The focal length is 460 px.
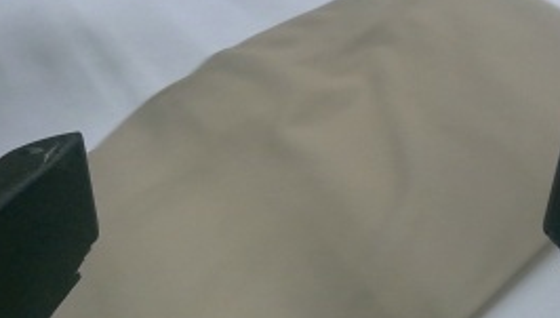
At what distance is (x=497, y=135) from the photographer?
0.211 metres

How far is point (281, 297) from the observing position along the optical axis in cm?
17.7

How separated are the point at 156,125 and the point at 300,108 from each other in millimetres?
76

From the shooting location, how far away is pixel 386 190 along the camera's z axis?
7.90 inches

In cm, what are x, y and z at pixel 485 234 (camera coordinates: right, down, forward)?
(8.3, 3.1, 18.3)

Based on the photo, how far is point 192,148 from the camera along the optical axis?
229mm

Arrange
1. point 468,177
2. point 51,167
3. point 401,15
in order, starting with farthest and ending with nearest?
point 401,15
point 468,177
point 51,167

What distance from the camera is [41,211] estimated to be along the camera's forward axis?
0.068 meters

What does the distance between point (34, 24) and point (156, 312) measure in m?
0.239

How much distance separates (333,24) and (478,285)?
170 mm

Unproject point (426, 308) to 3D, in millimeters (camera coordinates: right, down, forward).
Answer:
(54, 56, 169)

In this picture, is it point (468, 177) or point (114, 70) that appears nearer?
point (468, 177)

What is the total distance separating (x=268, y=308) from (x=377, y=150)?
0.088m

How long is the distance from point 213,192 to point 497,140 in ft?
0.437

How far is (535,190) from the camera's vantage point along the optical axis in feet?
0.629

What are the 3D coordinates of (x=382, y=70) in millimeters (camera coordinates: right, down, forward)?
(55, -48, 245)

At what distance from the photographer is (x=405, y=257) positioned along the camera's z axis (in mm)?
181

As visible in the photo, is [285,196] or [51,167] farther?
[285,196]

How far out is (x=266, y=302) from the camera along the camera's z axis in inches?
6.95

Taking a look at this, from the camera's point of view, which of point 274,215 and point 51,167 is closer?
point 51,167

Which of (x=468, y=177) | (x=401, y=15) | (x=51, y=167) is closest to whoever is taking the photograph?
(x=51, y=167)

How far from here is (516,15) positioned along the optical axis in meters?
0.258

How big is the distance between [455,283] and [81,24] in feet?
0.921
